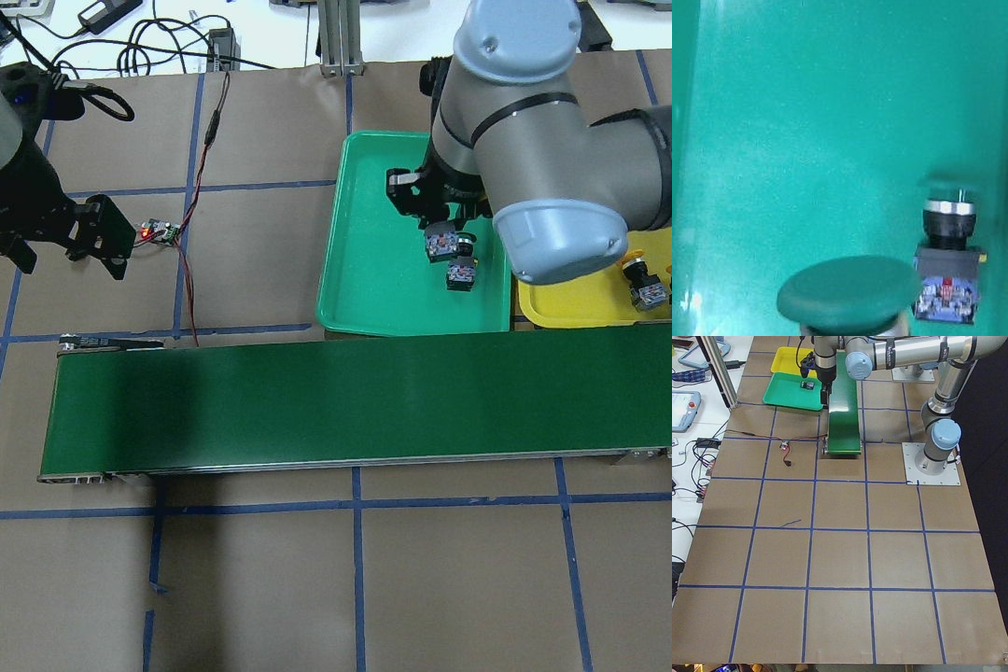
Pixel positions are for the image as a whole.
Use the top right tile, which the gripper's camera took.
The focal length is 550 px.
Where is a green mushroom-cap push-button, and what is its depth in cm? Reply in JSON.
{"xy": [848, 295], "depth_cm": 14.1}
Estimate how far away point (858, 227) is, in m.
0.334
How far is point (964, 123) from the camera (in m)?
0.331
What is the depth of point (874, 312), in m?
0.136
